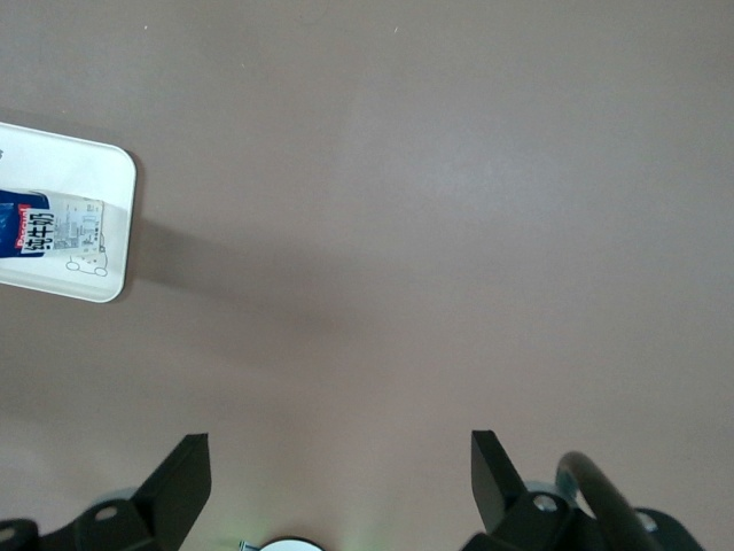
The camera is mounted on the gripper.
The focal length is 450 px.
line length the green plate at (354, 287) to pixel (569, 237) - Not in view
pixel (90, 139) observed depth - 60.4 centimeters
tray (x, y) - (79, 161)
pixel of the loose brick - Not visible
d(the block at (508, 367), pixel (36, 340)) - Not in this picture
